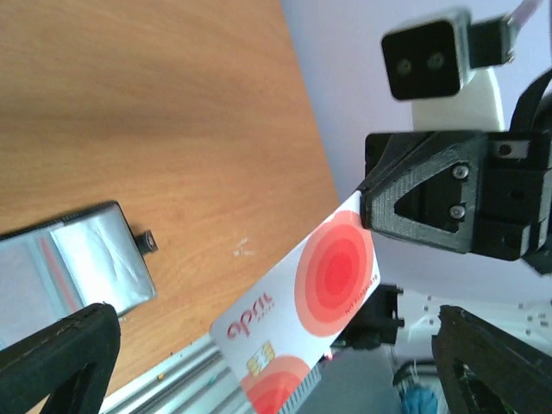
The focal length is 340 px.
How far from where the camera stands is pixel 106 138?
347mm

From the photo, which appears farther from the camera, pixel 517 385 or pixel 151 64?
pixel 151 64

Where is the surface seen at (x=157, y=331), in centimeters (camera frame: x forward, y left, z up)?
(34.1, 11.7, -12.9)

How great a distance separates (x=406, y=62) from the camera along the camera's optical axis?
0.190m

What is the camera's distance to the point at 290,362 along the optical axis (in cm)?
12.8

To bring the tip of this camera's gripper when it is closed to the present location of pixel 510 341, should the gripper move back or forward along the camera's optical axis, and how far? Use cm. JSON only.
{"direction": "back", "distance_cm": 2.5}

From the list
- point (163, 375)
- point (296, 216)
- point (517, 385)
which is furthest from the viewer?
point (296, 216)

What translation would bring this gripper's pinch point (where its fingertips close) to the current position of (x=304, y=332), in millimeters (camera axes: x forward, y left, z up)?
(37, -12, -16)

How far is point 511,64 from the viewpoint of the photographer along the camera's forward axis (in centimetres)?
60.4

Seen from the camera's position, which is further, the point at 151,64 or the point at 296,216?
the point at 296,216

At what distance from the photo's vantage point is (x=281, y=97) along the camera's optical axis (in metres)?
0.679

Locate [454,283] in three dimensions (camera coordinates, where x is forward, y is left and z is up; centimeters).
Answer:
(72.7, -39.2, -17.1)

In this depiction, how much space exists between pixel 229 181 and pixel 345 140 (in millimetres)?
397

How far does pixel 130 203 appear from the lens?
352 mm

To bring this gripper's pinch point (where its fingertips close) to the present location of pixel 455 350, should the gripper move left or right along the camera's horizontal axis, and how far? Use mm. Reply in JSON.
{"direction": "right", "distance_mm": 44}

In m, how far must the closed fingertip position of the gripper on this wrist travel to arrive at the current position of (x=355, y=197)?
0.072

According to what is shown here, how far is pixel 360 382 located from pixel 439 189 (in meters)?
0.587

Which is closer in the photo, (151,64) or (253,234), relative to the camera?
(151,64)

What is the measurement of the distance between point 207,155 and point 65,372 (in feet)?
1.332

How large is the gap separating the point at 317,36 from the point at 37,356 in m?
0.861

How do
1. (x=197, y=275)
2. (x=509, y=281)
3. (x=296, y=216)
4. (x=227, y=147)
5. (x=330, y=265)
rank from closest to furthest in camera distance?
1. (x=330, y=265)
2. (x=197, y=275)
3. (x=227, y=147)
4. (x=296, y=216)
5. (x=509, y=281)

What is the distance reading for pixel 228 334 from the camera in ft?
0.357

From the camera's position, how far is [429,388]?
30.04 inches

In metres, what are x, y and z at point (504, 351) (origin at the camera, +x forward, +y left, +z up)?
(0.066, -0.046, -0.029)

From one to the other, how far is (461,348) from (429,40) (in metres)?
0.158

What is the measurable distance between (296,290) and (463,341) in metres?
0.060

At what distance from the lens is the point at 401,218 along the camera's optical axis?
0.508 feet
